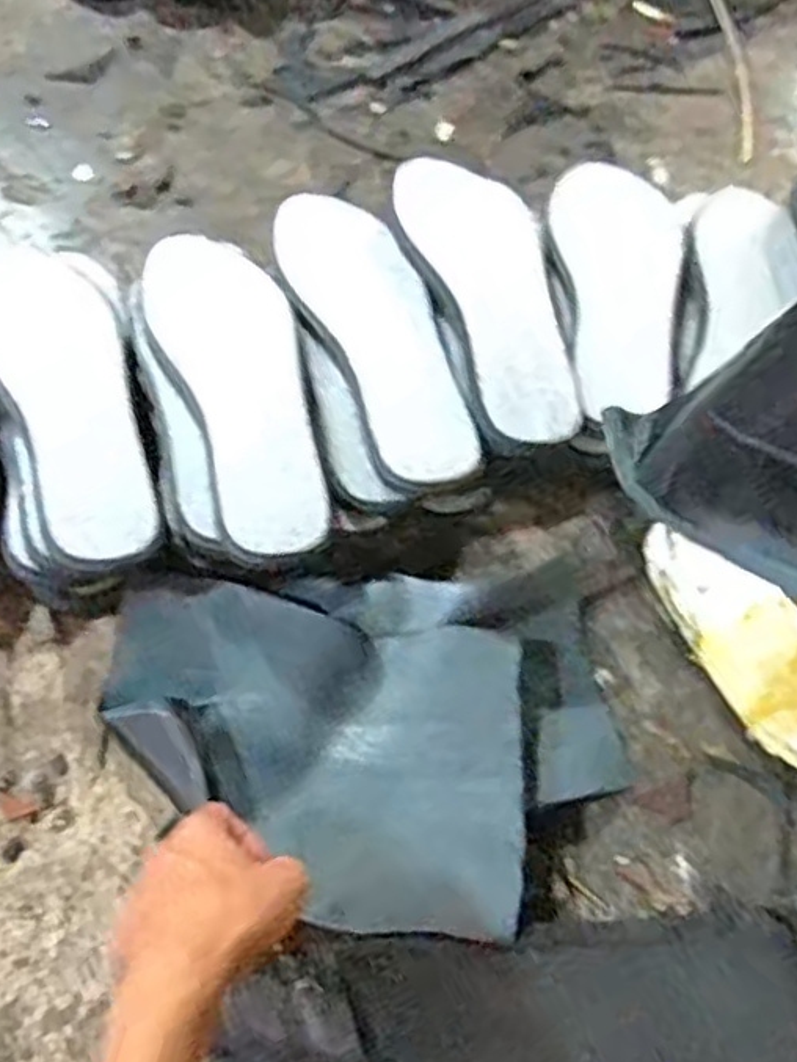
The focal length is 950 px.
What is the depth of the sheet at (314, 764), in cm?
58.5
